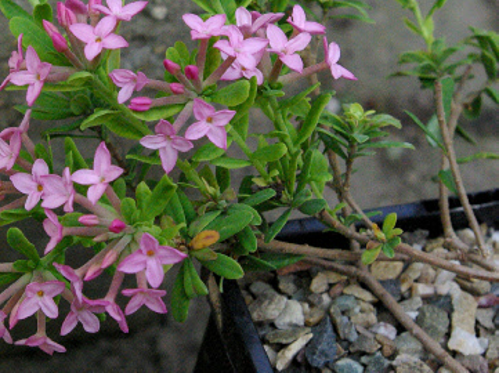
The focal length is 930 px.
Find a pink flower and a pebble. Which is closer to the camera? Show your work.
Pink flower: pixel (151, 260), depth ≈ 15.6 cm
Pebble: pixel (322, 344), depth ≈ 21.2 cm
Comparison: 15.6 < 21.2
Closer to the camera: pink flower
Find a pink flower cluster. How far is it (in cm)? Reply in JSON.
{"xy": [237, 62], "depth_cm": 16.6}
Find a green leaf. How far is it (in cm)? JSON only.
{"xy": [180, 299], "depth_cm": 17.6}
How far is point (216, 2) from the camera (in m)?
0.179
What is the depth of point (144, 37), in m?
0.258
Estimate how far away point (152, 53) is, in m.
0.261
